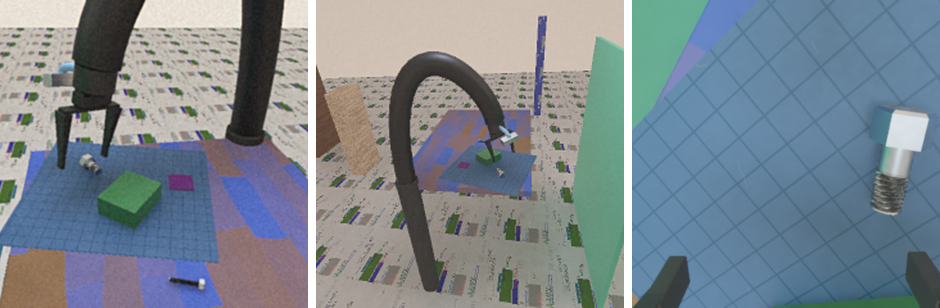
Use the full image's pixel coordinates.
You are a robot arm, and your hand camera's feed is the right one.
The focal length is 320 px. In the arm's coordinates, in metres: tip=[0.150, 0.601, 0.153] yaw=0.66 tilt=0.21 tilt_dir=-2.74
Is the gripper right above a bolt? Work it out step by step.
Bolt: pixel (899, 152)
Where the gripper would land: (815, 208)
Gap right in the image: about 0.040 m
Gap up in the image: about 0.037 m
Image right, in the arm's axes = (cos(yaw), sin(yaw)) = (cos(0.66), sin(0.66)) = (0.790, 0.613)
Image up, in the arm's axes = (-sin(yaw), cos(yaw)) = (-0.613, 0.790)
Move = gap right * image right + gap up * image up = 0.040 * (0.790, 0.613) + 0.037 * (-0.613, 0.790) = (0.009, 0.054) m
New position = tip + move = (0.150, 0.601) + (0.009, 0.054) = (0.159, 0.655) m
Distance to move = sqrt(0.009^2 + 0.054^2) = 0.055 m
Lined up (within 0.02 m)? 0.055 >= 0.02, so no
